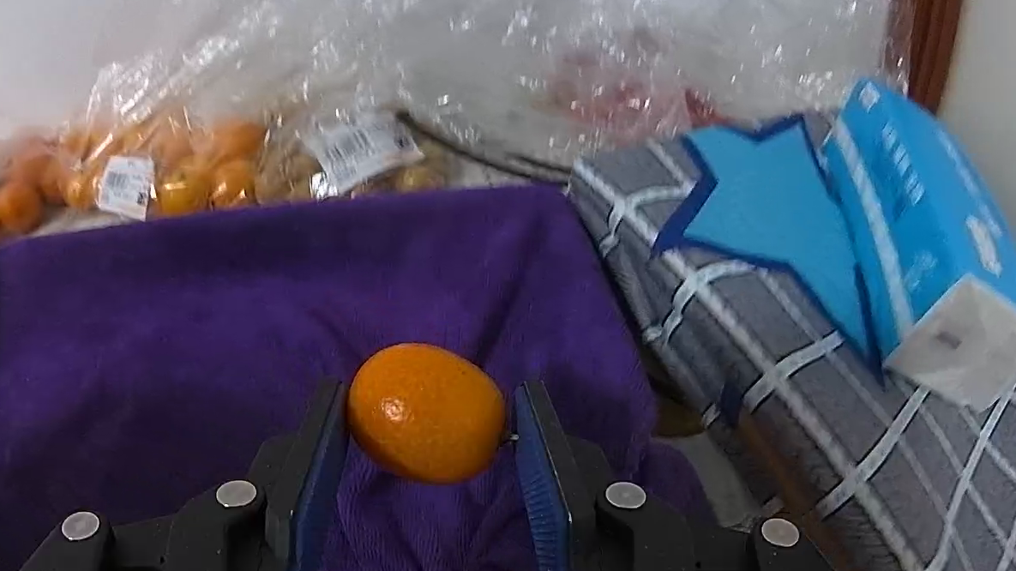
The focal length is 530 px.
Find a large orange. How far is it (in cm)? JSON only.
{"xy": [423, 410], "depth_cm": 9.9}
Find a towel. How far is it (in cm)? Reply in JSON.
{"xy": [128, 363], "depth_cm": 21.3}
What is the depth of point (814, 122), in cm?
24.8
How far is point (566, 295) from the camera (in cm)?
19.4
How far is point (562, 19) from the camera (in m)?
0.304
